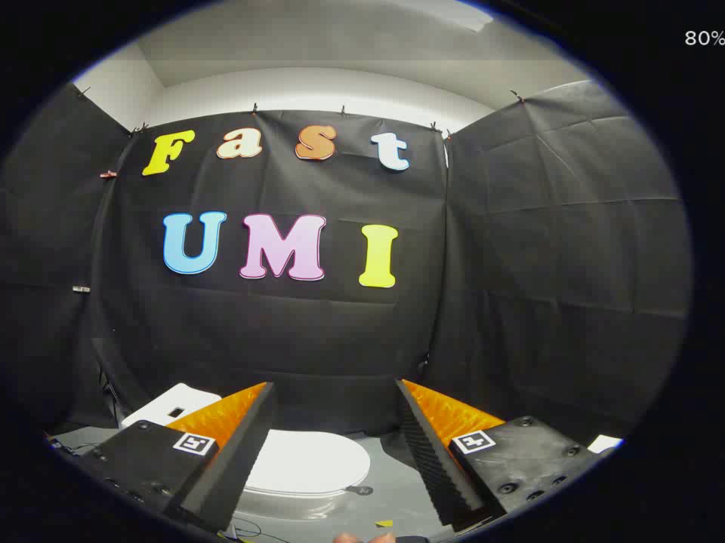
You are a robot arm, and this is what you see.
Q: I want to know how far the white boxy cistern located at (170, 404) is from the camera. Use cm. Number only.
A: 47.5
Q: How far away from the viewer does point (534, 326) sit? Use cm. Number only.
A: 66.7
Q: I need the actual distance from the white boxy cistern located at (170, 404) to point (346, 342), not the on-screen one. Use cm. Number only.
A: 79.8
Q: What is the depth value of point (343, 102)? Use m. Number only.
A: 1.094
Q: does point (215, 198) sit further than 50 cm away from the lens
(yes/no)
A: yes
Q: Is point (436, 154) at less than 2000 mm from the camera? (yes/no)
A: yes
